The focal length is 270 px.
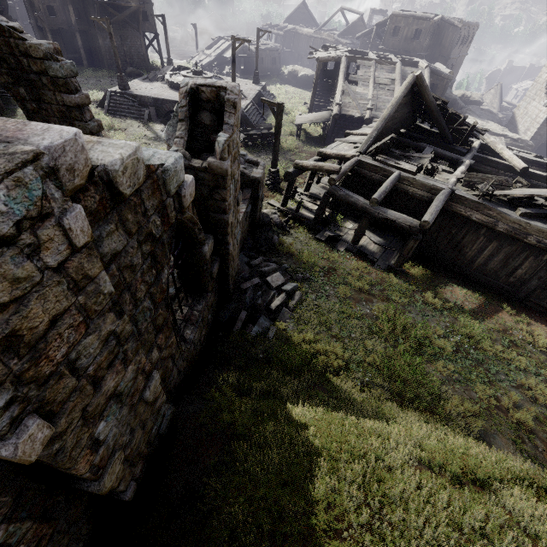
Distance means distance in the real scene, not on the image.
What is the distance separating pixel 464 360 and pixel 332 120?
68.2ft

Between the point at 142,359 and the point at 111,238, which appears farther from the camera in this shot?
the point at 142,359

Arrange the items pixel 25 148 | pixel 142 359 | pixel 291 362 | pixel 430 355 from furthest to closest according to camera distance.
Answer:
1. pixel 430 355
2. pixel 291 362
3. pixel 142 359
4. pixel 25 148

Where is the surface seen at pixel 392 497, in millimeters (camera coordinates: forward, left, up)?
(3611, -1574, -2962)

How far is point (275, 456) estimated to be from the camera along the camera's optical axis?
4.10m

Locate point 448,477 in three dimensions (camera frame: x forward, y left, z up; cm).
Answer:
(405, -259, -302)

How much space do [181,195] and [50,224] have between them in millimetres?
2780

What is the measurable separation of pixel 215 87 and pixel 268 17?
93.5 m

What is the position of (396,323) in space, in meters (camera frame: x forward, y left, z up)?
(9.50, -4.26, -1.74)

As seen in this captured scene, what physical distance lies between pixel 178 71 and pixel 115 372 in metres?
37.9

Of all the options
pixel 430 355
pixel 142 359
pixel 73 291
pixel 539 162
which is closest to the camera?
pixel 73 291

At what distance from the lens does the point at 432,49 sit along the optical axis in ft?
99.8

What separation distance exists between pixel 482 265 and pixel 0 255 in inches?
618

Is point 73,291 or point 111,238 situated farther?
point 111,238

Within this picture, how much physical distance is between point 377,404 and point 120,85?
101ft

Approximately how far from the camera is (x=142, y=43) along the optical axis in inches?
1379

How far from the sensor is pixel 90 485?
2.91 m

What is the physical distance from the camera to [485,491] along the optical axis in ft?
12.6

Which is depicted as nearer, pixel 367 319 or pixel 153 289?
pixel 153 289

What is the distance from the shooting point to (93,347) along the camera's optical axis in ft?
8.05

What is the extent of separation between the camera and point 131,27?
33594 millimetres

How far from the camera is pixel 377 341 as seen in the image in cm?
917

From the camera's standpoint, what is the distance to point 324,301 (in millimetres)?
10180
